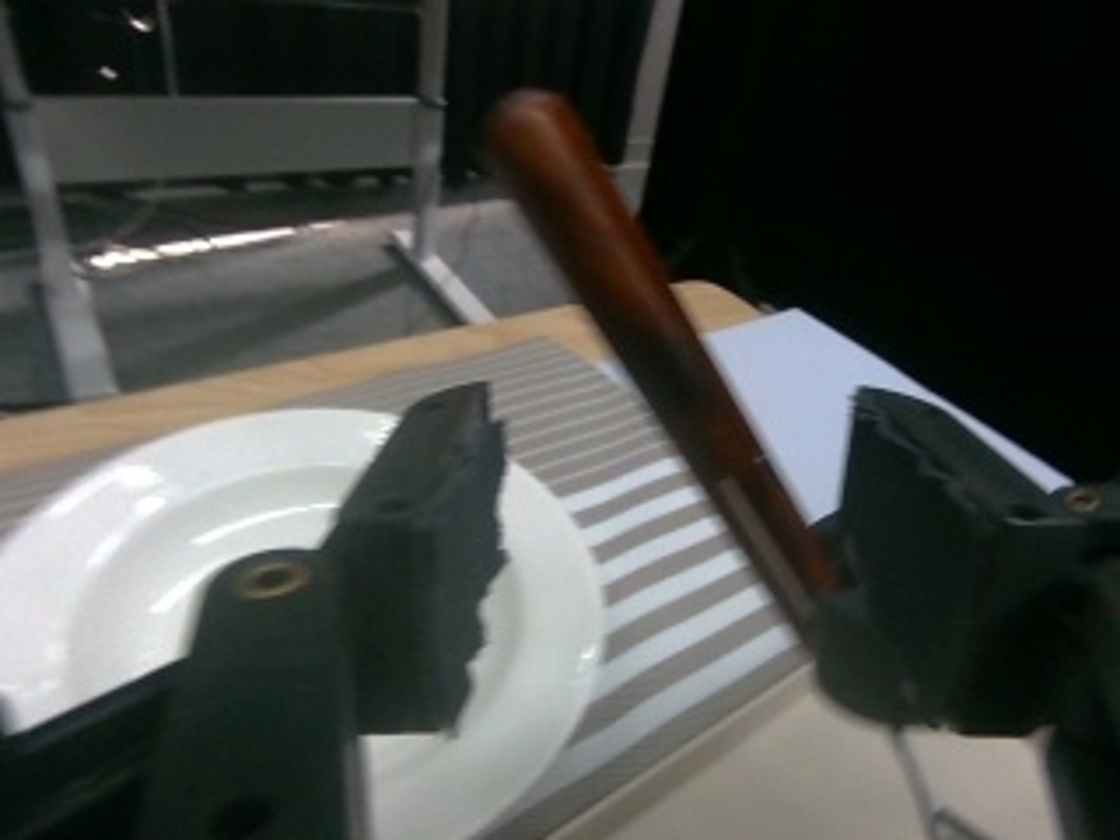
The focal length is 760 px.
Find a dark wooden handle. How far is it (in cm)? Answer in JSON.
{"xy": [544, 155], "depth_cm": 9.6}
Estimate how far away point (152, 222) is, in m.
1.805
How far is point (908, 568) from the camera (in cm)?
10.3
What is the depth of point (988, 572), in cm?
8.6
